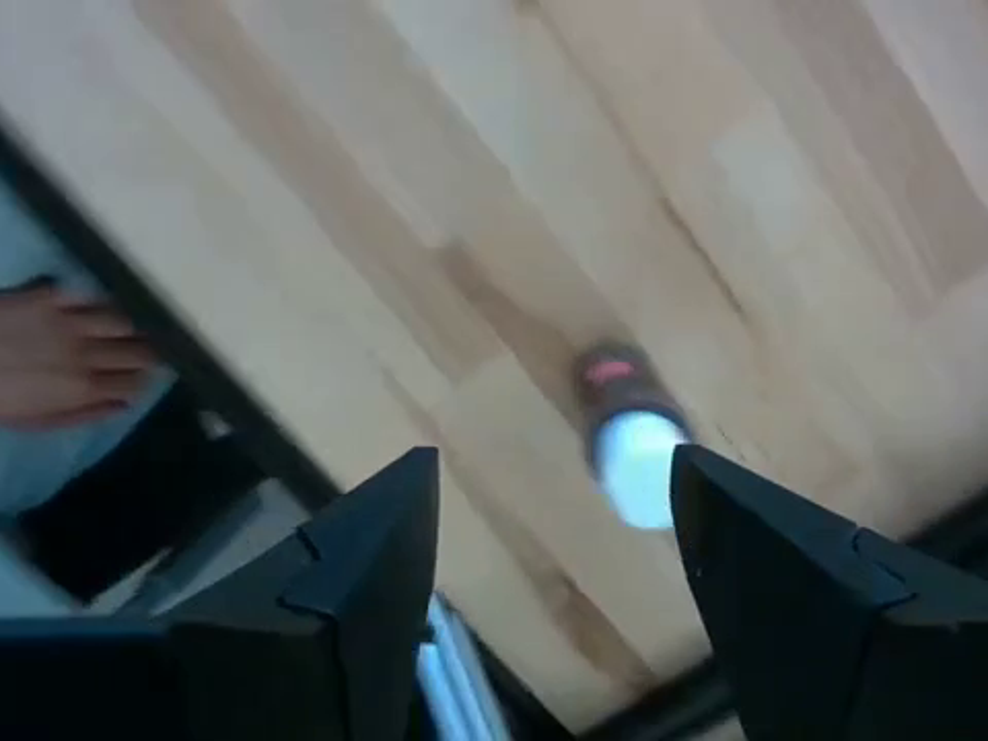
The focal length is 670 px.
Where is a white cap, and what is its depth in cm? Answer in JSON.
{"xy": [641, 435], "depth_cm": 18.3}
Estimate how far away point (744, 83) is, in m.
0.244
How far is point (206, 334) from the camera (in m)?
0.280
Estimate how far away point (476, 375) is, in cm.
27.9
